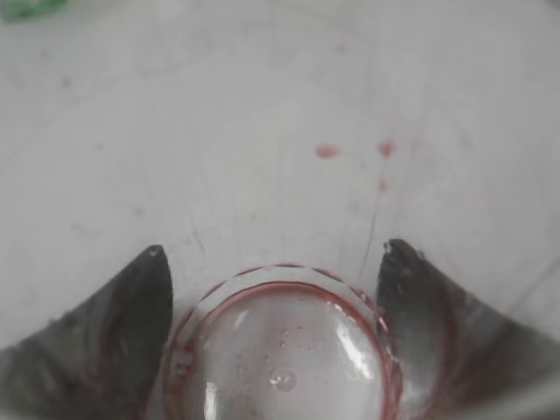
Which one is closer up, the spot at pixel (539, 71) or the spot at pixel (108, 378)?
(A) the spot at pixel (539, 71)
(B) the spot at pixel (108, 378)
B
How far away from the viewer does the spot at pixel (451, 18) sit?
(A) 10.5 centimetres
(B) 5.8 centimetres
(C) 3.2 centimetres
(D) 18.9 centimetres
D
quick q: the spot at pixel (493, 17) farther from cam than the spot at pixel (536, 81)?
(A) No
(B) Yes
B
what's the real distance the spot at pixel (18, 362) to the spot at pixel (536, 81)
(A) 30.6 centimetres
(B) 17.7 centimetres
(C) 91.7 centimetres
(D) 53.0 centimetres
B
At what distance from the camera does the spot at pixel (473, 323) appear?
(A) 13.5 centimetres
(B) 8.2 centimetres
B
Say whether the spot at pixel (18, 362) is located less than 14 centimetres from the camera that shot this.
(A) No
(B) Yes
B
How far is the spot at pixel (473, 323) from the spot at pixel (539, 71)?
(A) 21.3 centimetres
(B) 12.3 centimetres
B
Report the point-to-point distance between the spot at pixel (451, 18) and the spot at pixel (493, 17).
1.7 centimetres.
